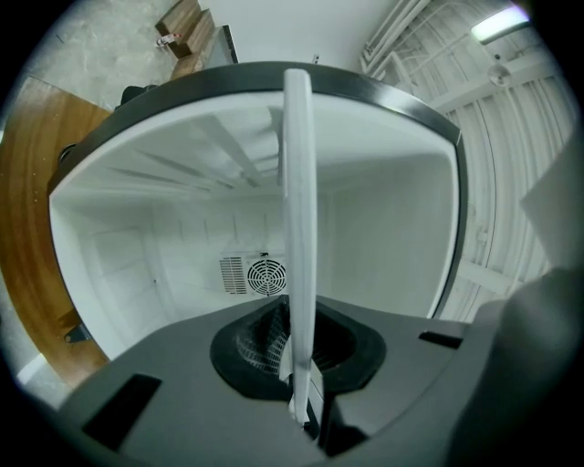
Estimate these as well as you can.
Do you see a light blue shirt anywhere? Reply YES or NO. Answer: NO
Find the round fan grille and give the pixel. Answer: (x=267, y=275)
